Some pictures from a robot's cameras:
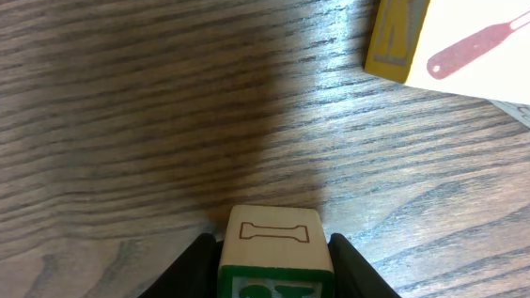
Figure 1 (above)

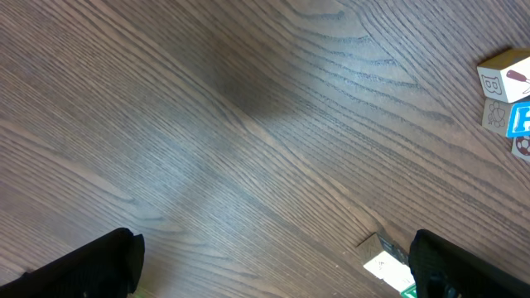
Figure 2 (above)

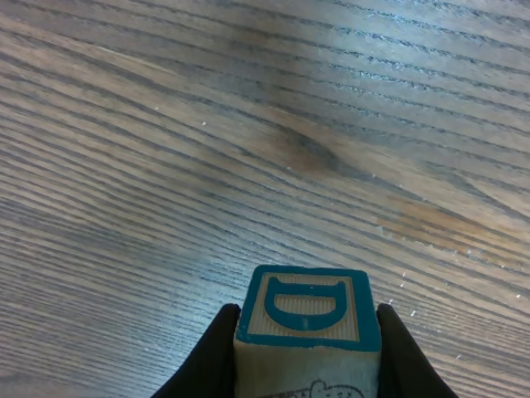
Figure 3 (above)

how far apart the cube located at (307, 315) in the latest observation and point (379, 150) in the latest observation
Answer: 8.5 cm.
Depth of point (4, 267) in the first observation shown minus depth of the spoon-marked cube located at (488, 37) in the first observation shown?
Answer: 5.8 cm.
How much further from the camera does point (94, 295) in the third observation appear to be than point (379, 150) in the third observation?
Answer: 3.2 cm.
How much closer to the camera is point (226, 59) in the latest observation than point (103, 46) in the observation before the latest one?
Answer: 10.5 cm.
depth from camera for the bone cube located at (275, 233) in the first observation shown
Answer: 8.8 cm.
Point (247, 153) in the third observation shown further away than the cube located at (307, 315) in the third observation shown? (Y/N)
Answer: Y.
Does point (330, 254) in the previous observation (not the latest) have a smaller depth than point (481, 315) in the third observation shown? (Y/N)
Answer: N.
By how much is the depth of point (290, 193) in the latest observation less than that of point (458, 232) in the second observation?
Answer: 15.3 cm.
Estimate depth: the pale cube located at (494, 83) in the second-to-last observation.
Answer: 22.0 cm.
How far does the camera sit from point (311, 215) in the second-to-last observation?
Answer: 30.2 cm.
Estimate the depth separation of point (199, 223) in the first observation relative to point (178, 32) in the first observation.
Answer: 2.0 cm.
